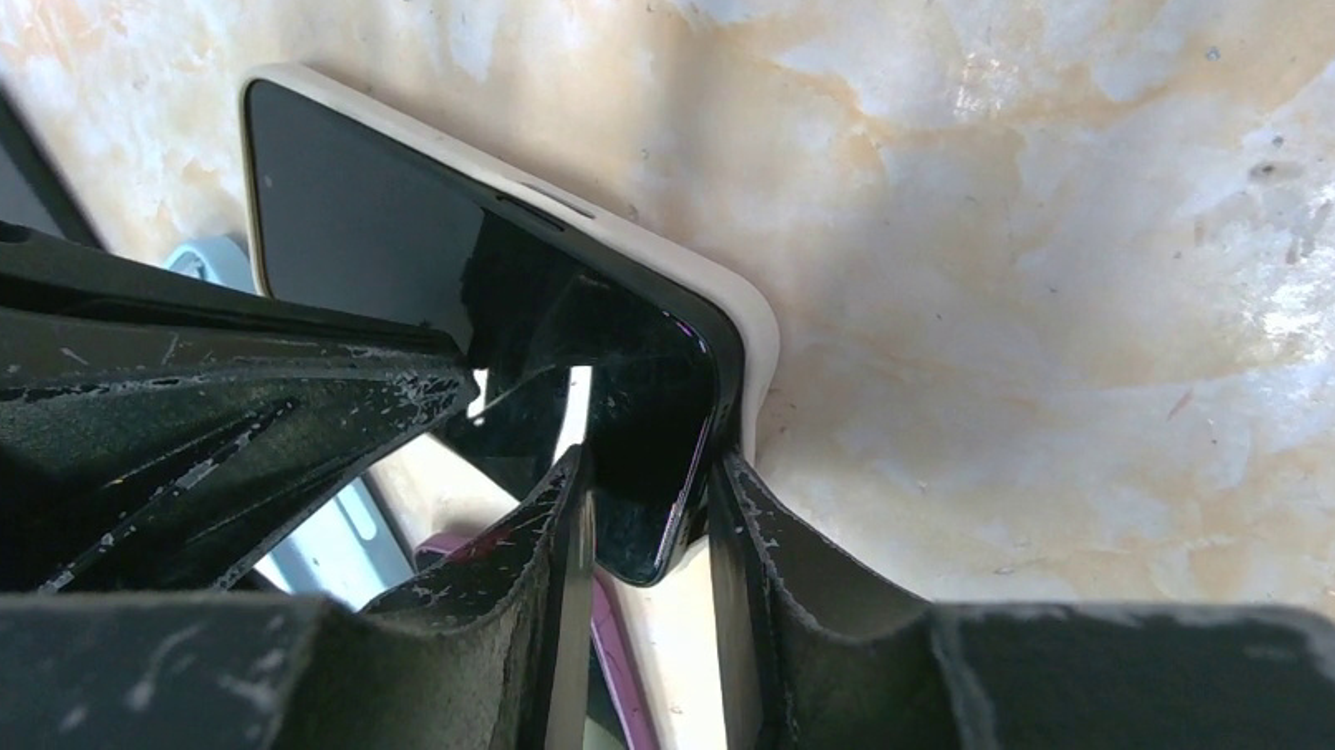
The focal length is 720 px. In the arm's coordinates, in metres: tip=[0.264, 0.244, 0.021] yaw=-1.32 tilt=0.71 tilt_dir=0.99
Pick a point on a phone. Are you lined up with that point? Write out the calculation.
Phone: pixel (616, 335)
Where the gripper would land, going straight down: (658, 456)
Offset right in the image ≈ -0.004 m
Offset up in the image ≈ 0.029 m
Image right, in the arm's axes = (cos(yaw), sin(yaw)) = (cos(-1.32), sin(-1.32)) = (0.248, -0.969)
Image up, in the arm's axes = (-sin(yaw), cos(yaw)) = (0.969, 0.248)
Move = offset right × image right + offset up × image up = -0.004 × (0.248, -0.969) + 0.029 × (0.969, 0.248) = (0.027, 0.011) m
New position = tip + move = (0.264, 0.244) + (0.027, 0.011) = (0.291, 0.255) m
Distance to move = √(0.027² + 0.011²) = 0.029 m
Lined up (within 0.02 m)? 0.029 ≥ 0.02, so no
